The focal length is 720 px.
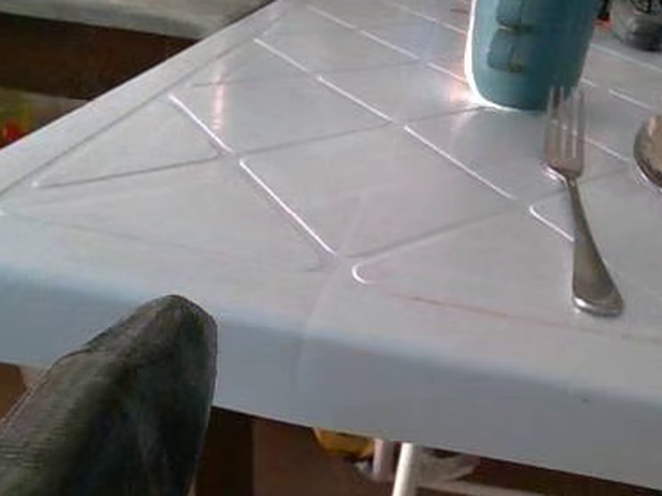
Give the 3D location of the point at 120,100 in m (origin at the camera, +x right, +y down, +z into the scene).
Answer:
(-0.116, -0.082, 0.417)

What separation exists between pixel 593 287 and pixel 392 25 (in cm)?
46.8

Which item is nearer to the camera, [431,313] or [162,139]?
[431,313]

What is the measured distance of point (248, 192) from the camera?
321 mm

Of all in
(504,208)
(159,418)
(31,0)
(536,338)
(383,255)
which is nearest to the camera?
(159,418)

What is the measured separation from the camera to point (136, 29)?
0.645 meters

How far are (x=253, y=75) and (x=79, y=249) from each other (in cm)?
25.2

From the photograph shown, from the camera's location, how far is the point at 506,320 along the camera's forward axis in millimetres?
247

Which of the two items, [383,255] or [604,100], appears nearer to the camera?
[383,255]

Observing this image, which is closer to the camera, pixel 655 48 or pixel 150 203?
pixel 150 203

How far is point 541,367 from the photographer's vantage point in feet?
0.740

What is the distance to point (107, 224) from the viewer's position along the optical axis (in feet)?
0.934

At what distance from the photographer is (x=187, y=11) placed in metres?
0.647

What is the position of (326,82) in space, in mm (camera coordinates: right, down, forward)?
(-2, -110, 489)

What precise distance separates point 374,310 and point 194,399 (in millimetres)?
157

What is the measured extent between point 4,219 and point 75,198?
30mm

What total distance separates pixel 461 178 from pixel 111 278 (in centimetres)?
18.2

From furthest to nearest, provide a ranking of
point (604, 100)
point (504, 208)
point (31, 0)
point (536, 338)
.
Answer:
1. point (31, 0)
2. point (604, 100)
3. point (504, 208)
4. point (536, 338)

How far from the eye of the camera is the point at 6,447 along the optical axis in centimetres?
6.5

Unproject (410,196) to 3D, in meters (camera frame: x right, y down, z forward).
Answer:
(0.037, -0.024, 0.335)

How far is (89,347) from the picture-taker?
8.2 cm

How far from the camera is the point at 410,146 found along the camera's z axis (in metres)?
0.393

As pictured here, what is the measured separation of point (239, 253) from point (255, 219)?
0.029 m
